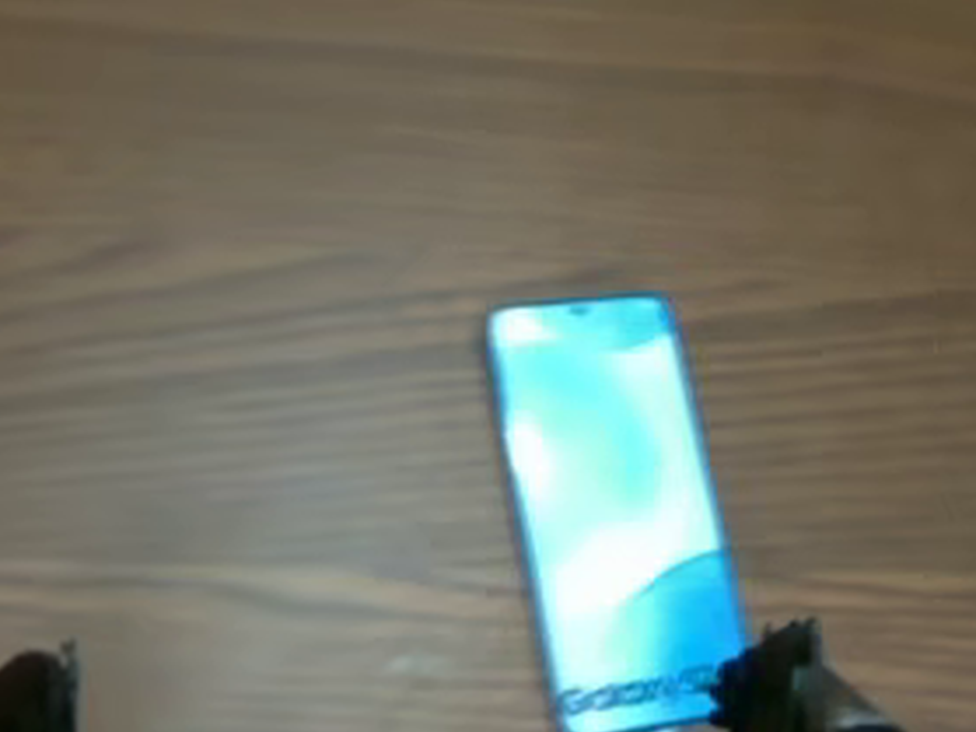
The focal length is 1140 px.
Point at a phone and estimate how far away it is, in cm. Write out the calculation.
Pixel: (641, 625)
Edge pixels: (578, 303), (660, 726)
Apparent size = √((660 - 578)² + (726 - 303)²) = 431 px
Actual size ≈ 15.5 cm
Distance = focal length · actual size / apparent size = 1140 · 15.5 / 431 = 41.0 cm
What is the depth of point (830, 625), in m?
0.426
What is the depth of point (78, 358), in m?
0.408
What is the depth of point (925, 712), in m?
0.422
